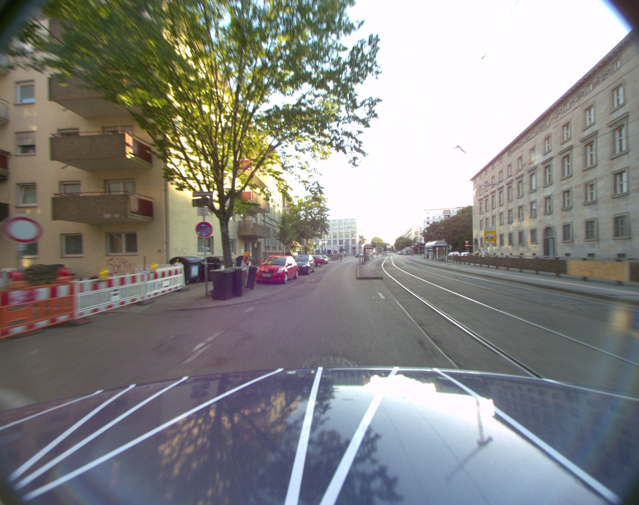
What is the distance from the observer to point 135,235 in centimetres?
1160

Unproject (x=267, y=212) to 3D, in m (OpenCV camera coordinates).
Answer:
(-5.81, -4.53, 24.25)

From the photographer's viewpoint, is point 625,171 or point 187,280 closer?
point 187,280

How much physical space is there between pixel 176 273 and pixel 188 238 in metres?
4.52

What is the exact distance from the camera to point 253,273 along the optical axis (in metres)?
9.79

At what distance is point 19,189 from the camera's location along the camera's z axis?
12151 mm

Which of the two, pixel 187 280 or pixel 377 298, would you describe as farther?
pixel 187 280

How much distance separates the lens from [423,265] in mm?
28240

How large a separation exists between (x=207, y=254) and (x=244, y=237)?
6.16 meters

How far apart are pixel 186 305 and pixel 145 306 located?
4.19ft

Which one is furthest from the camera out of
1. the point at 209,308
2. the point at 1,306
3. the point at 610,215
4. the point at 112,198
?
the point at 610,215

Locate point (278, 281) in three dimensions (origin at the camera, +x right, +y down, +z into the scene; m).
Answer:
(-2.18, 1.37, 11.72)

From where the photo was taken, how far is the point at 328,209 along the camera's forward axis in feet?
113

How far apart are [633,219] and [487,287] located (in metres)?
23.5

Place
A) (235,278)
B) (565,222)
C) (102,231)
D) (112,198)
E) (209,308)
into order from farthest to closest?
(565,222) > (102,231) > (112,198) > (235,278) > (209,308)

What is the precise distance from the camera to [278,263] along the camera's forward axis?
47.5 feet

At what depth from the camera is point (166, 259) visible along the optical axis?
1151 centimetres

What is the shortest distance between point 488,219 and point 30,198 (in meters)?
66.4

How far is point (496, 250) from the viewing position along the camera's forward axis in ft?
154

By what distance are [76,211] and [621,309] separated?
20063 millimetres

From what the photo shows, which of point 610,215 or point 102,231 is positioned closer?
point 102,231

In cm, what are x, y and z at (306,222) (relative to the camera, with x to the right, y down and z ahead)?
(-192, -440, 3070)

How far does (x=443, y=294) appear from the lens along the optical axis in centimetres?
869
